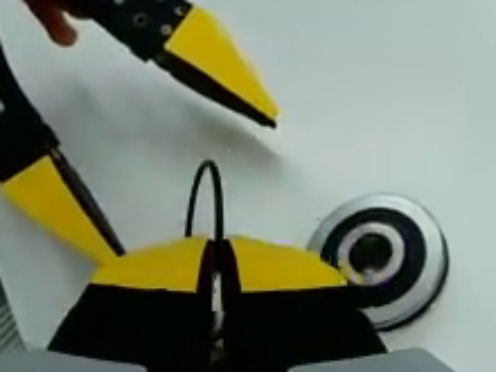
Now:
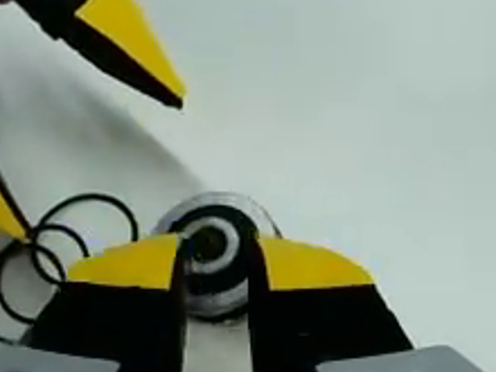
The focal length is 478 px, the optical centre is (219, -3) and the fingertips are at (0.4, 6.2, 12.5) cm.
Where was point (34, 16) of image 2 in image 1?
[123, 41]
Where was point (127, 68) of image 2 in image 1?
[222, 95]
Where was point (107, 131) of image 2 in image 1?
[214, 139]
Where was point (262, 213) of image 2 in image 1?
[423, 212]
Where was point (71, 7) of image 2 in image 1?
[159, 40]
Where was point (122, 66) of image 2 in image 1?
[218, 93]
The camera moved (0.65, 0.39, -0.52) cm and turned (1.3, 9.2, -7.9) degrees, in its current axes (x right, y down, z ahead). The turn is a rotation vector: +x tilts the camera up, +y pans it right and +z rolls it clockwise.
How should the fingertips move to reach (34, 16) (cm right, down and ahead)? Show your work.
Same point in image 1: (123, 41)
Lens distortion: too large to triangulate
Depth by eye ≈ 16.3 cm
Right of the camera ≈ -6.6 cm
Down from the camera ≈ 0.7 cm
Offset = (right, down, depth) - fingertips = (-6.6, 0.7, 16.3) - (0.4, 6.2, 12.5) = (-7.0, -5.5, 3.8) cm
Would the fingertips close on that exact spot? no
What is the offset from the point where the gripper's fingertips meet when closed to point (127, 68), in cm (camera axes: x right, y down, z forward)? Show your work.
Same point in image 1: (222, 95)
Lens distortion: too large to triangulate
Depth by eye ≈ 16.0 cm
Right of the camera = (x - centre x) · depth / focal length = (127 - 219) · 16.0 / 478 = -3.1 cm
Down from the camera = (y - centre y) · depth / focal length = (68 - (-3)) · 16.0 / 478 = 2.4 cm
Offset = (right, down, depth) - fingertips = (-3.1, 2.4, 16.0) - (0.4, 6.2, 12.5) = (-3.5, -3.8, 3.5) cm
Would the fingertips close on that exact spot? no
